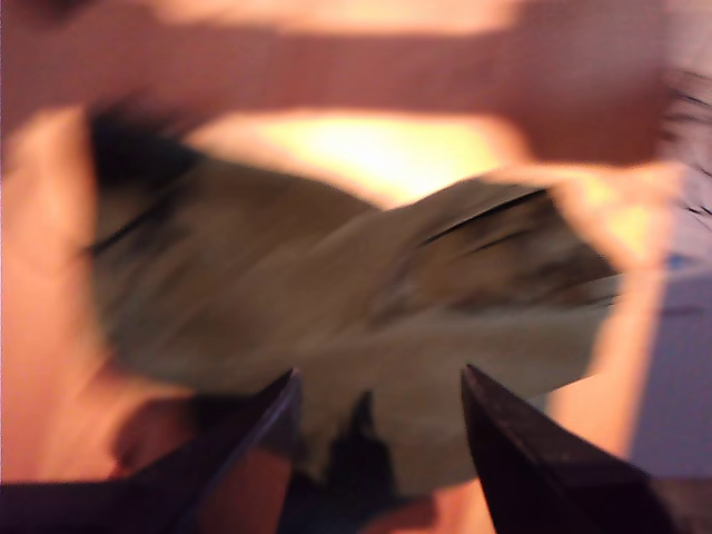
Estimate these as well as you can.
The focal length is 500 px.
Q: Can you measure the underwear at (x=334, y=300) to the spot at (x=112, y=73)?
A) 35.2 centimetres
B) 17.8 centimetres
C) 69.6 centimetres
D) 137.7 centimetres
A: B
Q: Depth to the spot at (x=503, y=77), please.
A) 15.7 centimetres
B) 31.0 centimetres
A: B
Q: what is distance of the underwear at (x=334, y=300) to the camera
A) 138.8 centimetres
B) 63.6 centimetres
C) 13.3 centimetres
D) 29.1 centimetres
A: D
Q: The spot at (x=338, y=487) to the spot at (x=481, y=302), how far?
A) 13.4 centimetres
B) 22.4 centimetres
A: A
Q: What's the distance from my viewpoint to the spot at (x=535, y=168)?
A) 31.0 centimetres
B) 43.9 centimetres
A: A
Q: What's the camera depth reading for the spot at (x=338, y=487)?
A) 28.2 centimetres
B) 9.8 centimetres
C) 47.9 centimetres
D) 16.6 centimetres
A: A
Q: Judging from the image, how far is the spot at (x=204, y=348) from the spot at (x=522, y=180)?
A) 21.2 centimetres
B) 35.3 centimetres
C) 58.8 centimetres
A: A
